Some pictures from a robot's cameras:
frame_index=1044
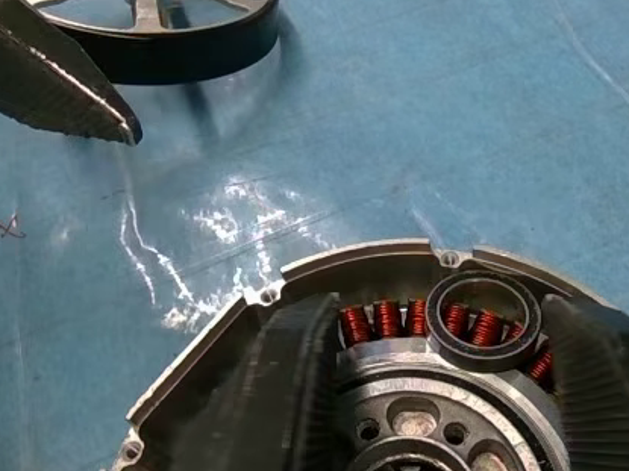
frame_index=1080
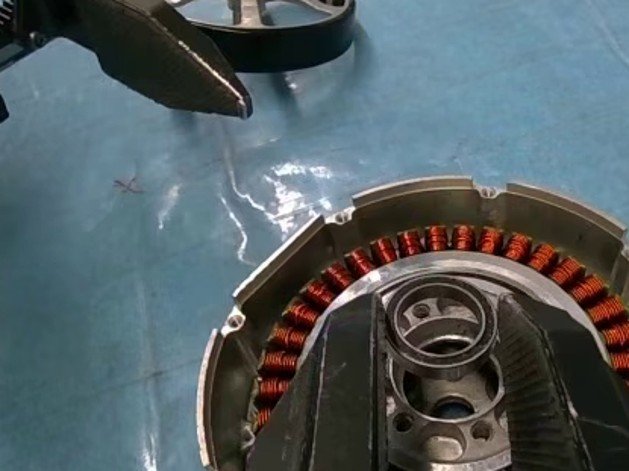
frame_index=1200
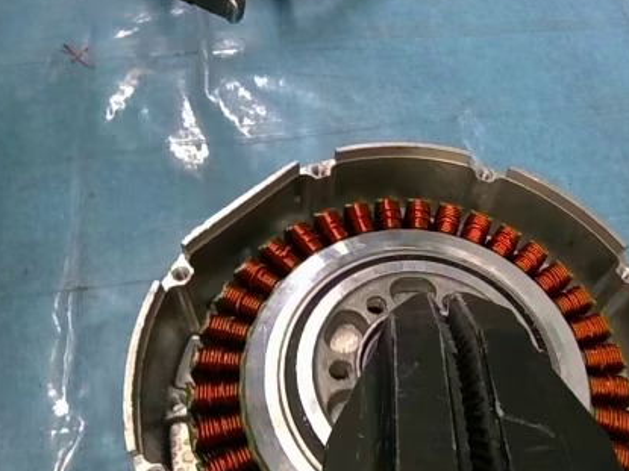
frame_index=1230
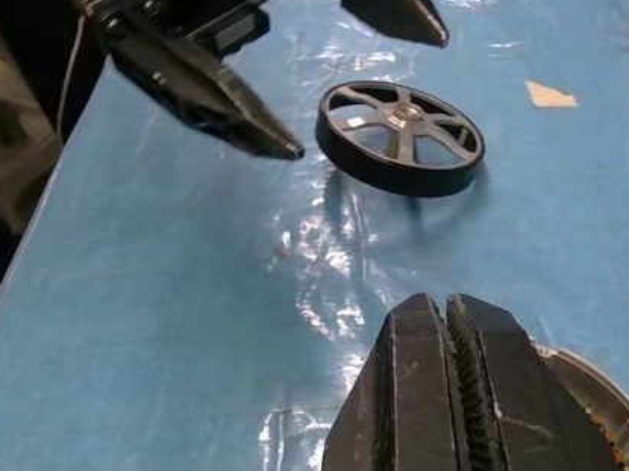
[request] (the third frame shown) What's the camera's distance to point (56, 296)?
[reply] Estimated at 14.0 centimeters.
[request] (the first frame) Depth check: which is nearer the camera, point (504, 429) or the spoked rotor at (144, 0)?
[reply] Point (504, 429) is in front.
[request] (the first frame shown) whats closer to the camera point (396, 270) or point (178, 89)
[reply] I'd say point (396, 270).
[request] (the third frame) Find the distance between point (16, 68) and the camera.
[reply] I'd estimate 18.0 centimeters.
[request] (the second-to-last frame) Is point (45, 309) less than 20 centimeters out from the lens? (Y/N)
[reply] Y.
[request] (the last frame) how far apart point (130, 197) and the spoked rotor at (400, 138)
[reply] Around 14.0 centimeters, point to point.
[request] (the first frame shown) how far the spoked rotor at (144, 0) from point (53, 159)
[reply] Best guess: 5.6 centimeters.
